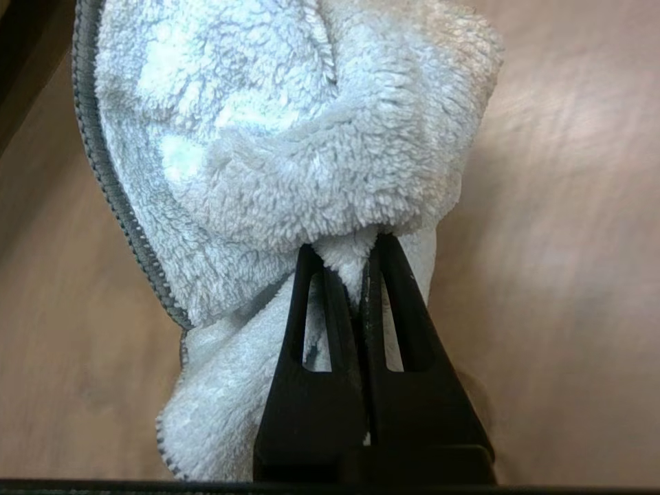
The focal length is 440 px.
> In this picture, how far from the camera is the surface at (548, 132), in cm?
around 19.2 centimeters
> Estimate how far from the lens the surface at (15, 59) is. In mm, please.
around 223 millimeters
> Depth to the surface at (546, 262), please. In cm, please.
around 20.1 centimeters
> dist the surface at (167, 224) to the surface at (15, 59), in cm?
around 19.4 centimeters
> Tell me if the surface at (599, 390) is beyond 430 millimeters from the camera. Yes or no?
no
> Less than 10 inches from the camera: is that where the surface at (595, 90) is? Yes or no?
yes
